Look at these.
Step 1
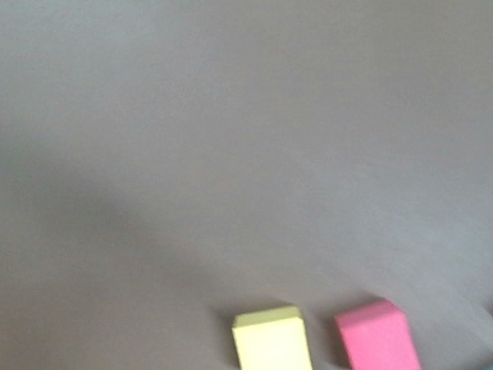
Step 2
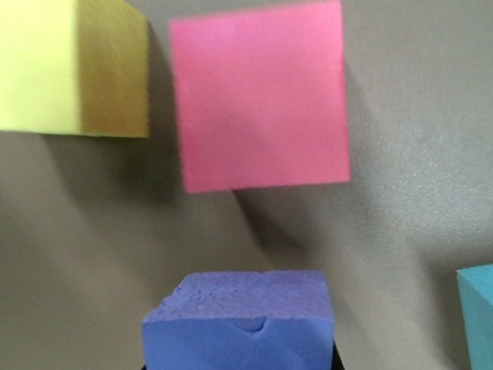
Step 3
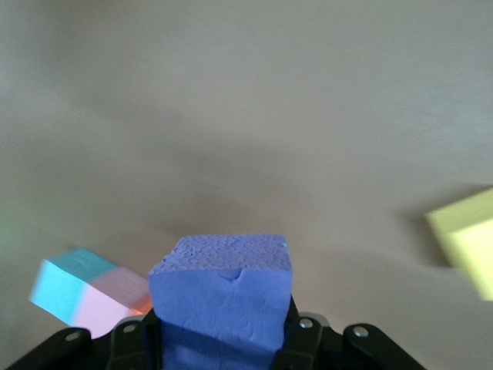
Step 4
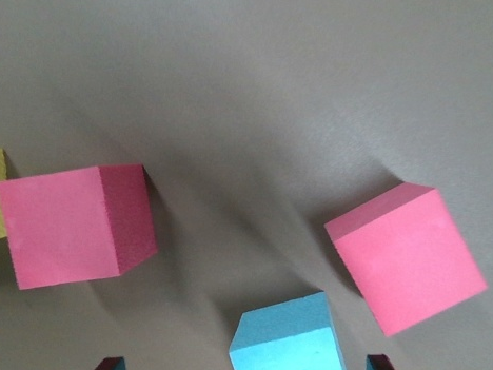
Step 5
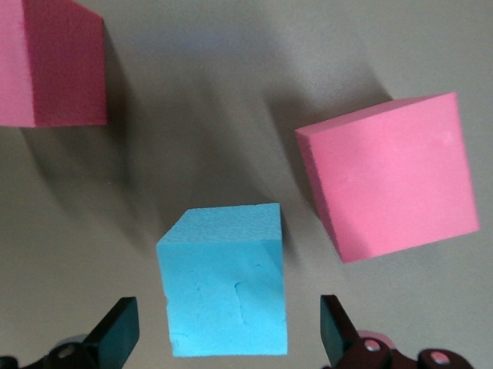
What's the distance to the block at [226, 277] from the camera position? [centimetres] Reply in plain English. I'd say 14.0 centimetres.
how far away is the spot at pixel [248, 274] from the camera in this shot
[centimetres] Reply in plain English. It's about 13.8 centimetres away.
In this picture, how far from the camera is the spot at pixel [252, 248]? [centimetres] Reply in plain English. Roughly 13.6 centimetres from the viewpoint.
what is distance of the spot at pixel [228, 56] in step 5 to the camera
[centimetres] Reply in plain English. It's about 17.4 centimetres away.
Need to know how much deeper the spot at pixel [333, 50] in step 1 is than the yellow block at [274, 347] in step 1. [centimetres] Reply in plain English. Approximately 7.2 centimetres.
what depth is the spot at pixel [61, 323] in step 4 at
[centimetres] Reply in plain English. 28.9 centimetres or so.
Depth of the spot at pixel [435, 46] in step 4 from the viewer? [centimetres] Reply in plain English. 24.5 centimetres or so.
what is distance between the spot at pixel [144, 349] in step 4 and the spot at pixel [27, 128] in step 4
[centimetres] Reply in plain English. I'd say 16.8 centimetres.
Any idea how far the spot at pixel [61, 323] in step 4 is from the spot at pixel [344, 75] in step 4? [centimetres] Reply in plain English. I'd say 25.5 centimetres.
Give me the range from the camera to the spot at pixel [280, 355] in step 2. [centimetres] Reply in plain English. About 11.2 centimetres from the camera.
